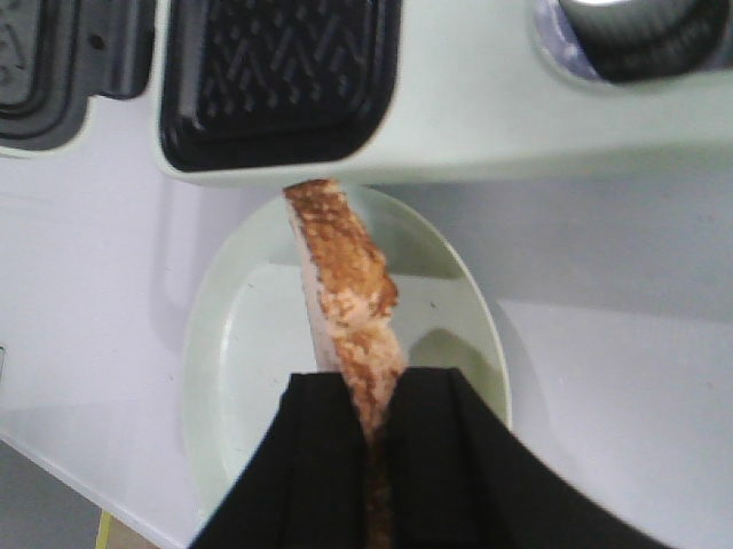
From the lens, pixel column 416, row 384 is about 0.109m away.
From where the picture was taken, pixel column 414, row 128 is about 0.179m away.
As the crow flies, pixel column 416, row 379 to pixel column 316, row 103 is 0.129m.
Comparing how far pixel column 347, row 58 and pixel column 167, row 259 are from the camera, the nearer is pixel column 347, row 58.
The vector from pixel column 416, row 384 to pixel column 167, row 259 has a length of 0.279m.
From pixel column 170, row 461 to pixel column 347, row 58 it is 0.254m.
